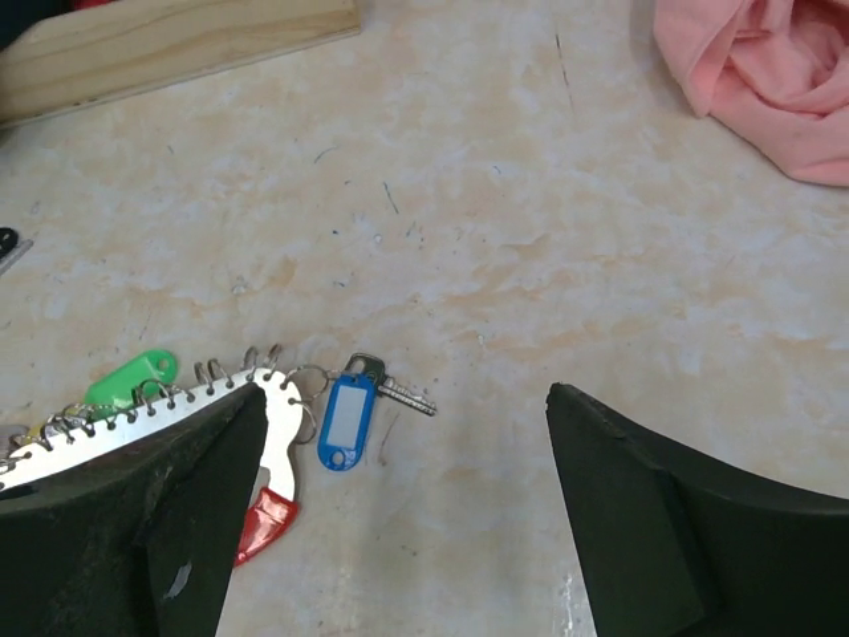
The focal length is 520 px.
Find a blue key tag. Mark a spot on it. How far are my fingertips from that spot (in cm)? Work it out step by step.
Where the fingertips would meet: pixel (411, 393), depth ≈ 14.9 cm
Blue key tag: pixel (342, 437), depth ≈ 25.6 cm
Ahead = object depth - fingertip depth = 25.6 - 14.9 = 10.7 cm
Right of the fingertips ≈ -3.6 cm
Down from the fingertips ≈ 3.6 cm
Total distance = √(ahead² + right² + down²) = √(10.7² + (-3.6)² + 3.6²) = 11.8 cm
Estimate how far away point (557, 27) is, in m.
0.352
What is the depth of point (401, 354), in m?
0.273
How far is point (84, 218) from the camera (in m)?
0.320
